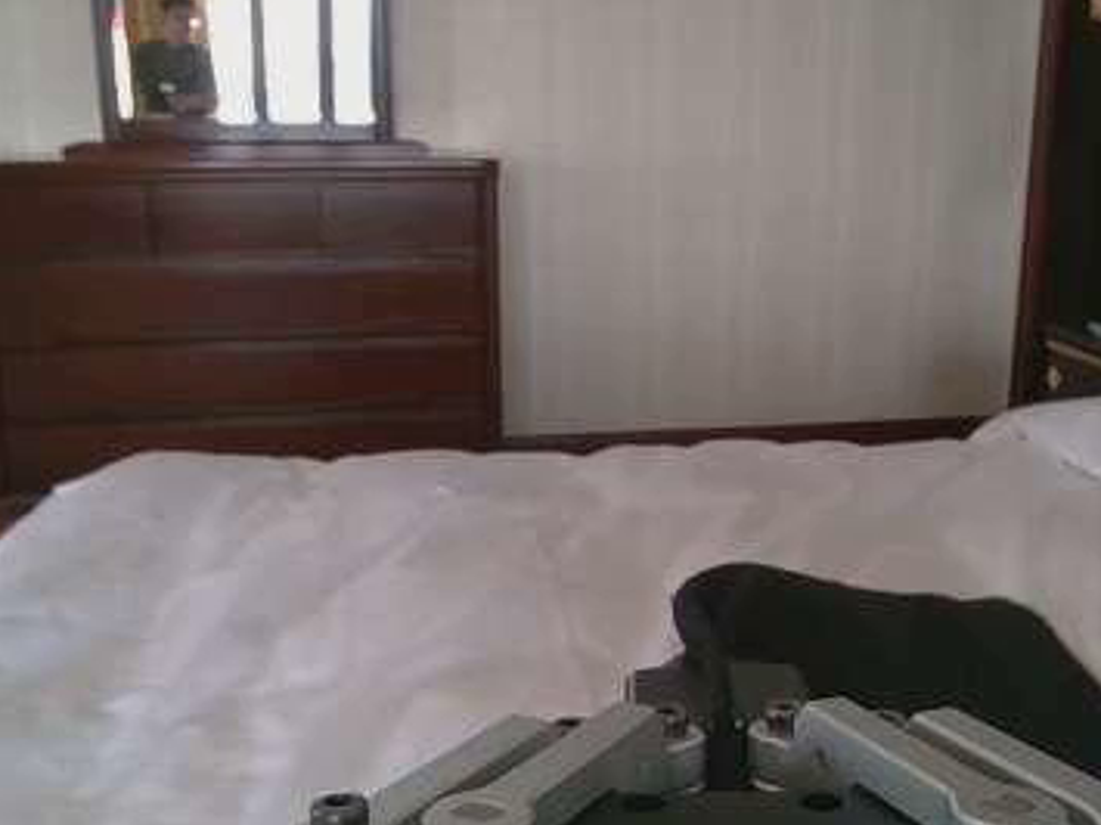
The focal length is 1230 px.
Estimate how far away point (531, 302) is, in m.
3.366
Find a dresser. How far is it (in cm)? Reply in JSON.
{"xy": [162, 299], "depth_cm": 269.9}
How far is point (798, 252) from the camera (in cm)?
348.8
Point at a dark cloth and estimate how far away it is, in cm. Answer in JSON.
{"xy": [172, 72], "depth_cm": 301.0}
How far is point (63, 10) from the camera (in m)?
2.953
